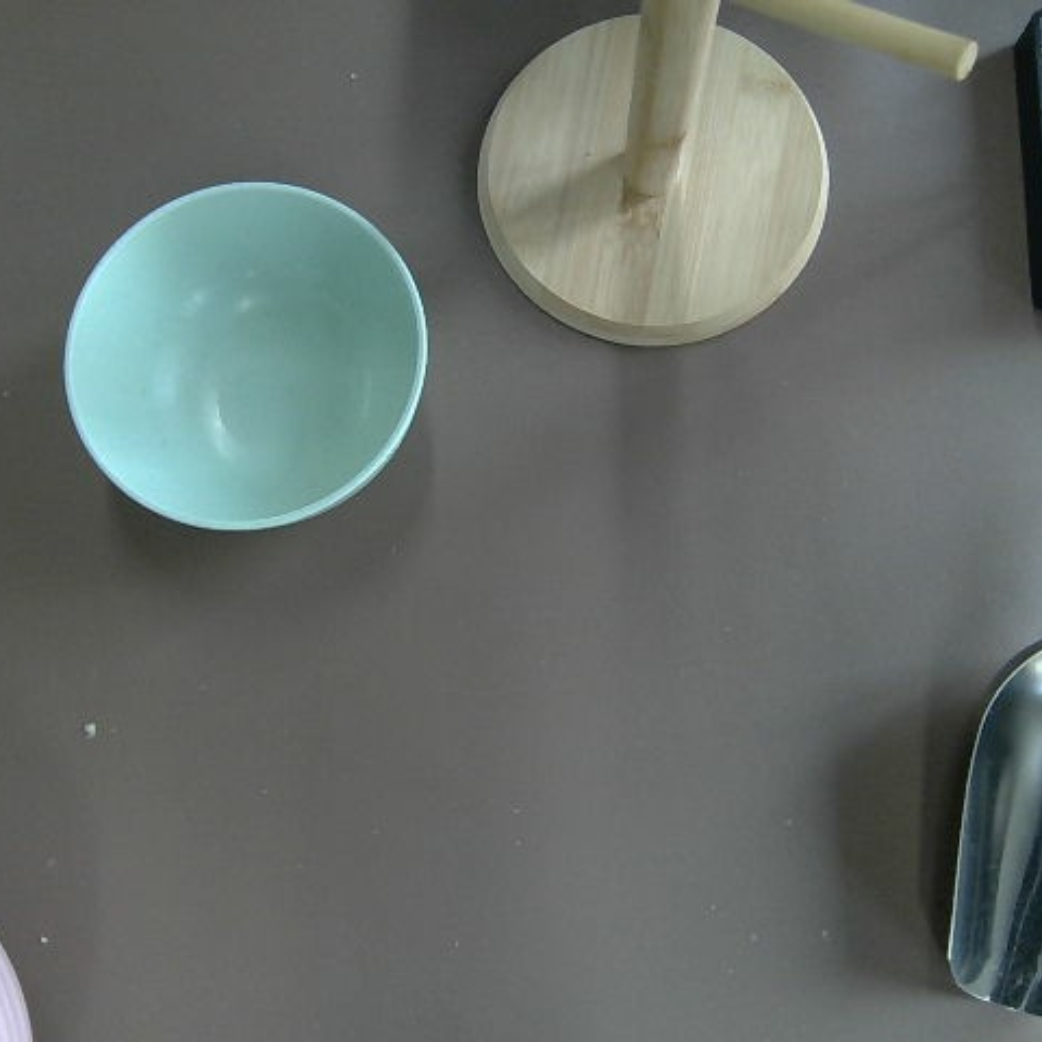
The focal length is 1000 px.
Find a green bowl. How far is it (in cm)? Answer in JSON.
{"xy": [246, 348], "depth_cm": 41.8}
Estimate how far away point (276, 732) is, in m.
0.402
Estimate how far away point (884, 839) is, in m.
0.390
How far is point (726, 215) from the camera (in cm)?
42.4
